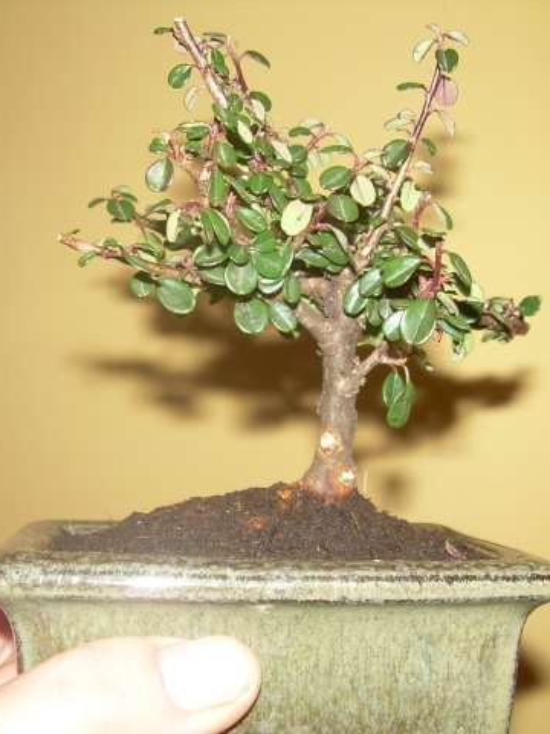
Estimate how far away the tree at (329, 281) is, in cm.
25.0
